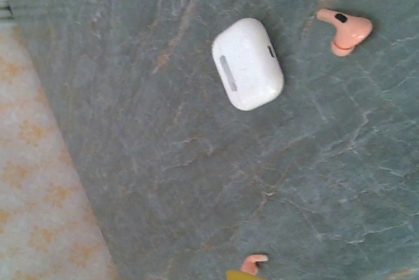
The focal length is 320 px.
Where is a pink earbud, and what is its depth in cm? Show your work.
Pixel: (347, 29)
Opposite edges: (336, 55), (345, 14)
Apparent size = √((345 − 336)² + (55 − 14)²) = 42 px
Real size ≈ 2.2 cm
Depth = focal length × real size ÷ apparent size = 320 × 2.2 ÷ 42 = 16.8 cm
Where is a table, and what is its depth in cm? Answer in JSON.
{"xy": [302, 177], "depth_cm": 23.7}
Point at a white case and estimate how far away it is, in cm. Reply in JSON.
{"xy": [247, 63], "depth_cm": 21.7}
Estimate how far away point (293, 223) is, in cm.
25.9
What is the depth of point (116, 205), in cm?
53.4
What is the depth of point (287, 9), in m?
0.203
